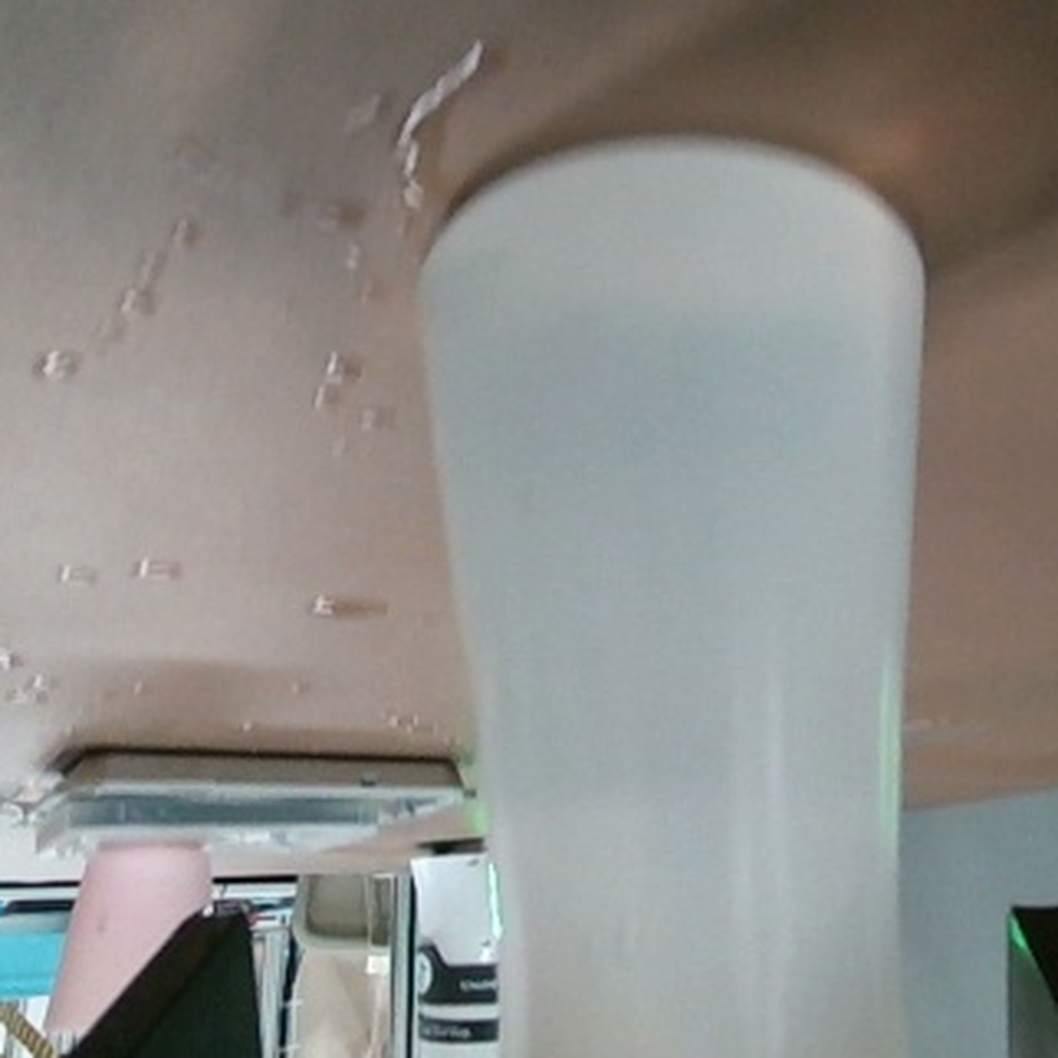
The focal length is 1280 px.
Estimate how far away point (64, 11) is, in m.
0.131
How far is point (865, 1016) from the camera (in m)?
0.154
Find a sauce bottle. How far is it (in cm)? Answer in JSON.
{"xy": [678, 717], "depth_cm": 15.1}
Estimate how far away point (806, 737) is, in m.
0.155
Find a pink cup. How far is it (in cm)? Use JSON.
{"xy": [133, 931], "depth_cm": 59.7}
